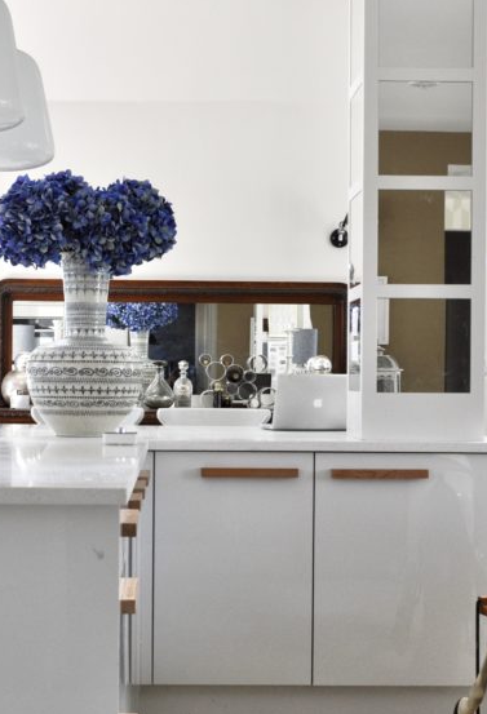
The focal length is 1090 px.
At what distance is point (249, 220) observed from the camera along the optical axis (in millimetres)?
5920

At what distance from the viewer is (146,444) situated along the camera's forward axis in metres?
3.16

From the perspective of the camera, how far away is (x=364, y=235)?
364cm

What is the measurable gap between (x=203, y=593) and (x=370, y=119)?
5.37 ft

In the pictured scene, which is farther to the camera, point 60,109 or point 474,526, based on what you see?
point 60,109

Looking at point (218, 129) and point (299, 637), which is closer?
point (299, 637)

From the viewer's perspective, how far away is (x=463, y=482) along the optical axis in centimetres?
342

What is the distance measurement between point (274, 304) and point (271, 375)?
15.2 inches

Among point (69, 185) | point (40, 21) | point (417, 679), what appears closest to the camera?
point (69, 185)

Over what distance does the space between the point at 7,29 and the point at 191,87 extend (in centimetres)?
339

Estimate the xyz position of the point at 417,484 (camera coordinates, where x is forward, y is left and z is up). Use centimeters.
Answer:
(340, -54, -40)

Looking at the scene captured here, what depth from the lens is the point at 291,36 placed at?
559cm

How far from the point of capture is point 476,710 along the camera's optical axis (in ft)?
9.75

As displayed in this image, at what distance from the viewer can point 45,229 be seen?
2.85m

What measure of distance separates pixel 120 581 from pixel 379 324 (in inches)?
70.6

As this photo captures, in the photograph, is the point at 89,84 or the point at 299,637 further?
the point at 89,84

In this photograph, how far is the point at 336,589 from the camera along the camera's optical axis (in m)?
3.37

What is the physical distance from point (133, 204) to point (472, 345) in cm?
132

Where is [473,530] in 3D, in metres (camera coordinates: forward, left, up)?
(3.41, -0.71, -0.54)

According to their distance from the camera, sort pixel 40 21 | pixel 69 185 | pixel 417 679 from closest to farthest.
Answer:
pixel 69 185, pixel 417 679, pixel 40 21

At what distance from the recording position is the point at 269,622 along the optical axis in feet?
11.0

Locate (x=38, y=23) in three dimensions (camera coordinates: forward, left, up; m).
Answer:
(5.46, 1.04, 1.68)

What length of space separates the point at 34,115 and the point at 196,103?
2871 millimetres
